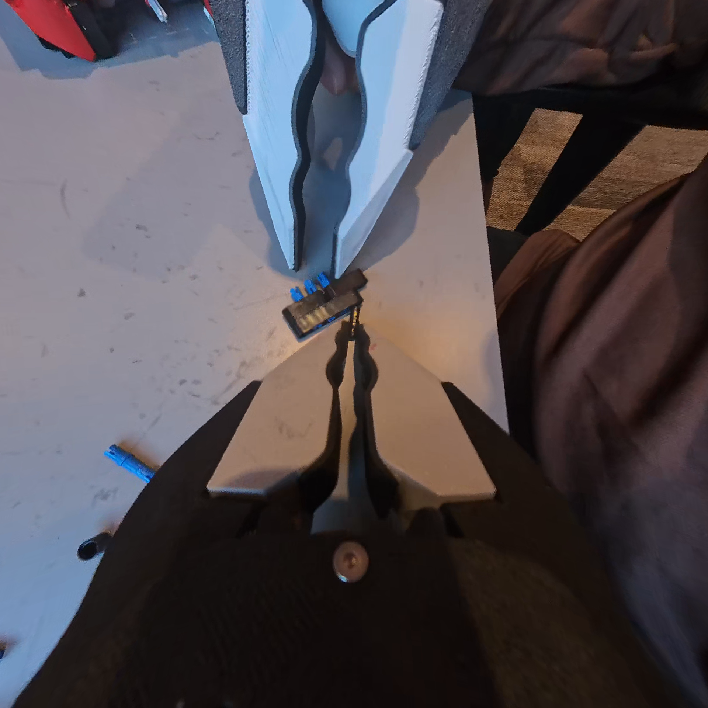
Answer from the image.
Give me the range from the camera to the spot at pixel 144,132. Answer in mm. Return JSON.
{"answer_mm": 167}
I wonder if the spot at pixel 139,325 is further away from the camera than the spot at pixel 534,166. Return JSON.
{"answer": false}
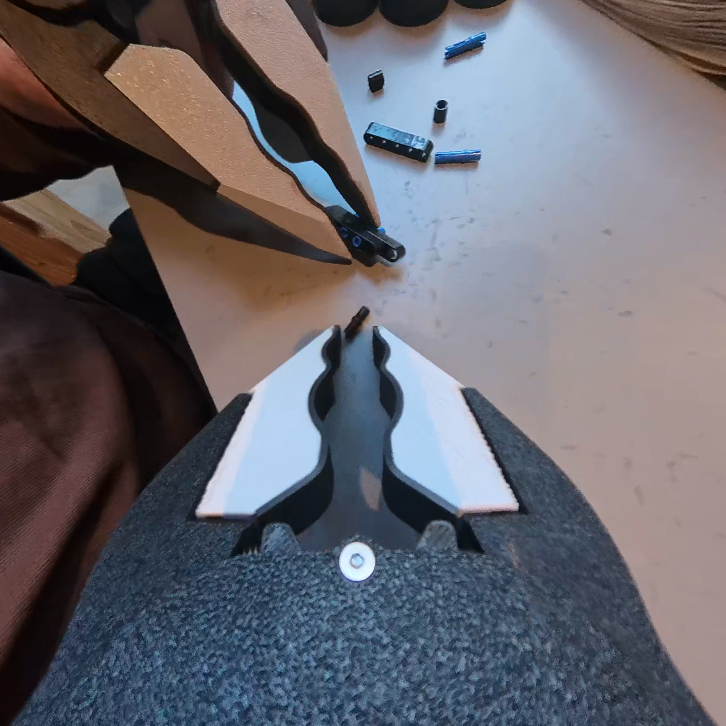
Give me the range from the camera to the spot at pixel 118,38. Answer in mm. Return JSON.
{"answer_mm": 96}
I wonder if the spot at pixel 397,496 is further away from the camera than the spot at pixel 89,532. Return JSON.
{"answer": false}
